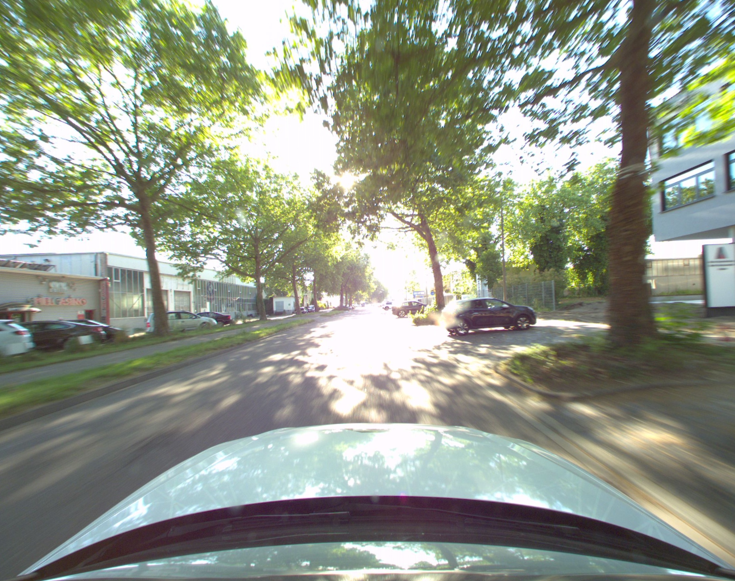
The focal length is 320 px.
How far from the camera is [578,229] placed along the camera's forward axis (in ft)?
149

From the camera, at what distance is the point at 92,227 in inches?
646

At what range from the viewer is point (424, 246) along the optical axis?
80.7ft

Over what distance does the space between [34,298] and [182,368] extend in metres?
24.7

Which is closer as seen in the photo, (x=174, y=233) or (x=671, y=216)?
(x=671, y=216)

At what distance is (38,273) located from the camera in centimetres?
2385

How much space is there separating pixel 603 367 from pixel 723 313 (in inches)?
502

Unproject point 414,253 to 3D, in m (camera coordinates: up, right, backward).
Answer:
(2.90, 3.75, -25.53)

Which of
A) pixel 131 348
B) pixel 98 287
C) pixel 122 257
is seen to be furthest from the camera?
pixel 122 257

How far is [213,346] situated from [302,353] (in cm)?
410

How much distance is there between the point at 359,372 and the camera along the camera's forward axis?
6699 mm

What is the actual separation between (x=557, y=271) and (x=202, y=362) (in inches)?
959

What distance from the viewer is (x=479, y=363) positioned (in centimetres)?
738

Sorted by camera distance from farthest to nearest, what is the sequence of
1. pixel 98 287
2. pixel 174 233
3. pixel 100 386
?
pixel 98 287
pixel 174 233
pixel 100 386

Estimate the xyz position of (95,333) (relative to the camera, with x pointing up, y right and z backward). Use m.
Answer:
(-1.66, -10.51, -12.23)

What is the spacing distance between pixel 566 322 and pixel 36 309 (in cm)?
3306

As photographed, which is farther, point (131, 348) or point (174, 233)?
point (174, 233)

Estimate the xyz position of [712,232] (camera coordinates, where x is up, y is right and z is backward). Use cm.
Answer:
(310, 1882, -1757)

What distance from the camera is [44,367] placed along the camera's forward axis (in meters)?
7.93

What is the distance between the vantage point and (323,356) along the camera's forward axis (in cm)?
877

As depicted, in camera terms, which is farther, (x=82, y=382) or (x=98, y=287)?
(x=98, y=287)

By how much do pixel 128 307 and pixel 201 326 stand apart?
60.8 ft

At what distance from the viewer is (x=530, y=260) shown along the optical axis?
5266 centimetres
